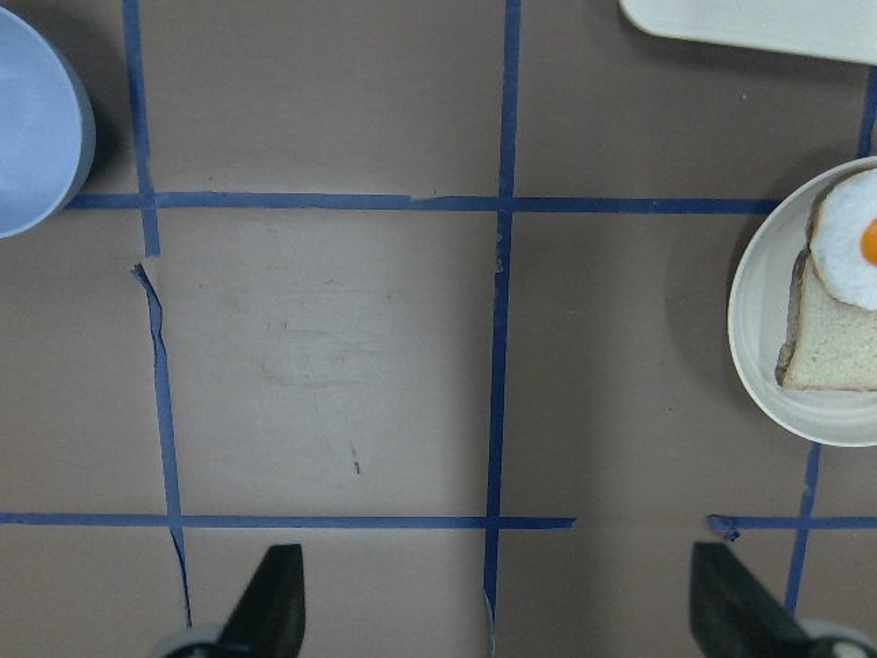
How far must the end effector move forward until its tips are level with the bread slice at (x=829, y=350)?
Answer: approximately 28.2 centimetres
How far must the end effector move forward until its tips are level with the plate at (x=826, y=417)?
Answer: approximately 29.6 centimetres
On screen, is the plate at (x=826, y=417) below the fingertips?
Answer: no
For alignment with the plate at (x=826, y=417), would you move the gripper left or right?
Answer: right
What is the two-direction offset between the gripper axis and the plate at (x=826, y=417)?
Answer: right: 26.2 centimetres, down: 3.8 centimetres
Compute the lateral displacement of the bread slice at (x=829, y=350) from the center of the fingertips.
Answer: right: 25.3 centimetres
